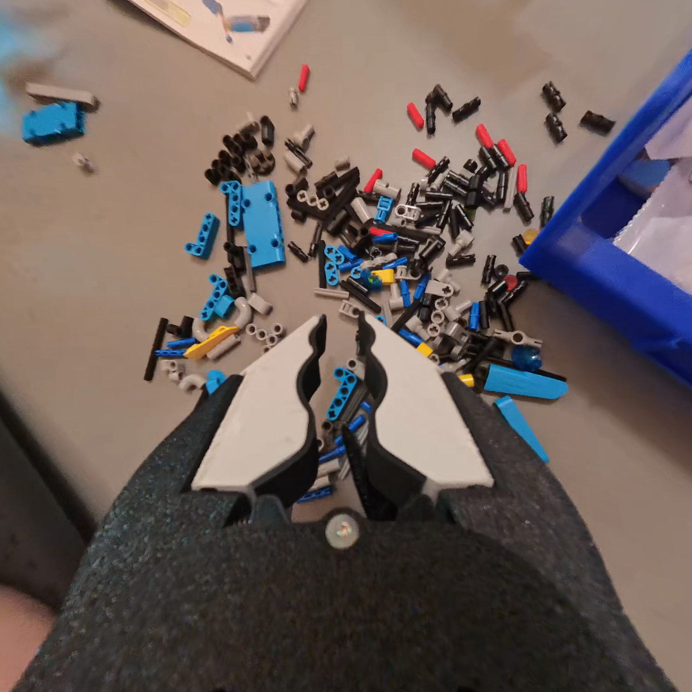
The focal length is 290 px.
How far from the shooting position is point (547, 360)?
0.529 feet

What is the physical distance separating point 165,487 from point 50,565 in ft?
0.791

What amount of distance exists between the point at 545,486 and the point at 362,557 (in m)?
0.043

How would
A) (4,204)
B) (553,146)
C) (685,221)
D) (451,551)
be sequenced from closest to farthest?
(451,551), (685,221), (553,146), (4,204)

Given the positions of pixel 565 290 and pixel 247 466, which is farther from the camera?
pixel 565 290

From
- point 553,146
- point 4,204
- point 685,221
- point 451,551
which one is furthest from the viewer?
point 4,204

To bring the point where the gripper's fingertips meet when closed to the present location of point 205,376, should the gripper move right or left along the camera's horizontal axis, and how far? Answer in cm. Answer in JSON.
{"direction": "left", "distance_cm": 9.9}

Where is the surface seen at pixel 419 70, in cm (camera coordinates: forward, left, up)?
(18.4, -4.6, 17.5)

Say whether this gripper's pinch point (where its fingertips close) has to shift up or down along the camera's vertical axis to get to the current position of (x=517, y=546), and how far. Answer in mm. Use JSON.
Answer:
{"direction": "down", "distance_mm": 52}

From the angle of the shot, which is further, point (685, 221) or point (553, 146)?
point (553, 146)

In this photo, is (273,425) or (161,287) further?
(161,287)

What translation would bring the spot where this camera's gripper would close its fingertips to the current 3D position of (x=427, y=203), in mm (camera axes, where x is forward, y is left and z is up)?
(22, -50, 71)

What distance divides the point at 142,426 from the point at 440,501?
22.8 centimetres

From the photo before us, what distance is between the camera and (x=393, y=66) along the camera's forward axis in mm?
188

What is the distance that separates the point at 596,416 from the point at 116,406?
31.3 cm

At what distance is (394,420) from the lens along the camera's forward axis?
3.09 inches

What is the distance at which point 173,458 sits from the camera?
6.9 cm

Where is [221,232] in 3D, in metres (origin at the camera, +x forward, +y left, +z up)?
(0.208, 0.089, 0.081)

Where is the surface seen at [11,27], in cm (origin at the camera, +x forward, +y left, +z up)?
(26.2, 30.2, 28.8)

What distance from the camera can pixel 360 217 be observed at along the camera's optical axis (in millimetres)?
180

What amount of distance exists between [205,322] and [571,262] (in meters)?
0.212

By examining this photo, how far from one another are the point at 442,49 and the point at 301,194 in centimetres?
12.4

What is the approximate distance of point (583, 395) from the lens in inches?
6.17

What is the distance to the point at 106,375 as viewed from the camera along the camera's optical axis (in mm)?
221

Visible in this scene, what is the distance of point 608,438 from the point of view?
153 millimetres

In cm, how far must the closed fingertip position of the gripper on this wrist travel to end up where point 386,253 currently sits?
5.8

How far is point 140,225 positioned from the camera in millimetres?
223
